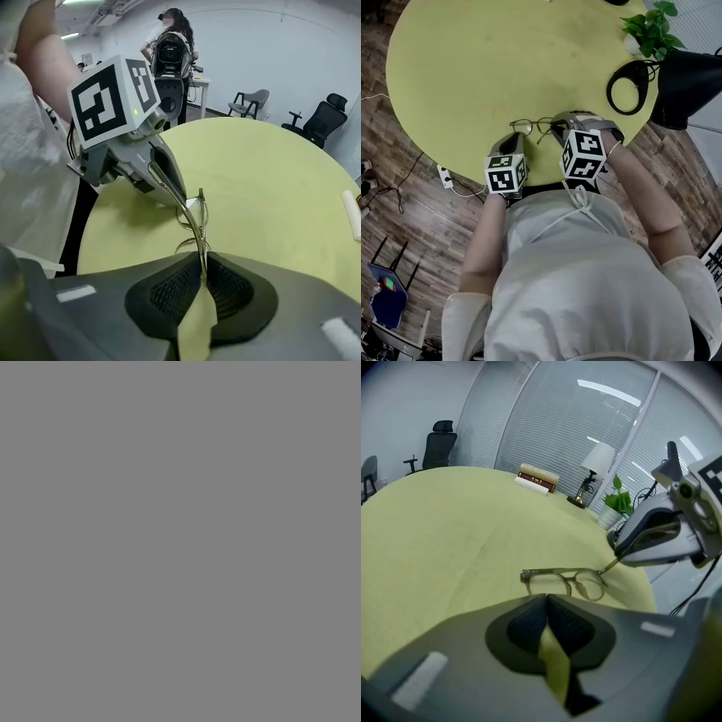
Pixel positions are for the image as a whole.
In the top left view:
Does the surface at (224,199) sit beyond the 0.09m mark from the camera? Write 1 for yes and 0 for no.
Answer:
1
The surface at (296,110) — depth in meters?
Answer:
About 1.226m from the camera.
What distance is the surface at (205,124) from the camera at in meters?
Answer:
Roughly 0.418m from the viewpoint.
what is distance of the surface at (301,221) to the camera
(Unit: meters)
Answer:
It's 0.160m away.
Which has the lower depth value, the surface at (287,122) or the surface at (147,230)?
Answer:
The surface at (147,230) is closer.
